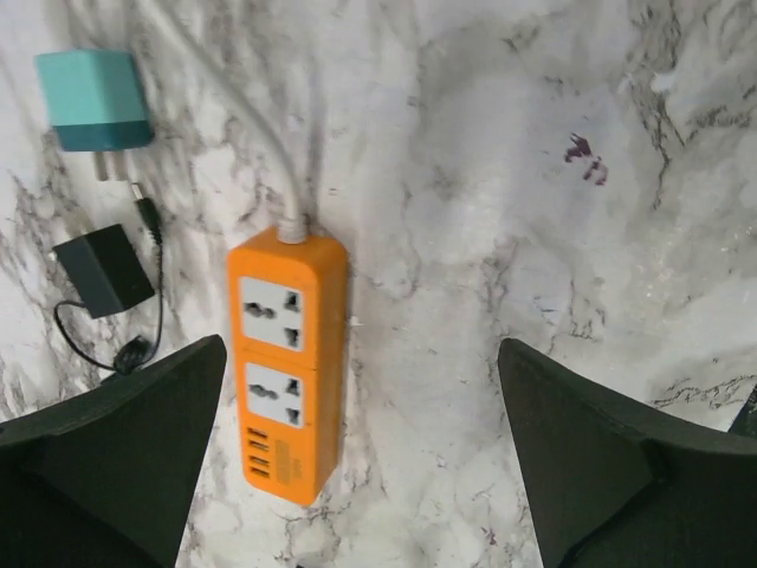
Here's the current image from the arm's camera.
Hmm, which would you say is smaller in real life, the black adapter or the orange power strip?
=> black adapter
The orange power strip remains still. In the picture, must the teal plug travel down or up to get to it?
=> down
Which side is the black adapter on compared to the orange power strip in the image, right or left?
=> left
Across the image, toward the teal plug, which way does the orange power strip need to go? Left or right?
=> left
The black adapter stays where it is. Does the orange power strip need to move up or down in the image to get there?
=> up
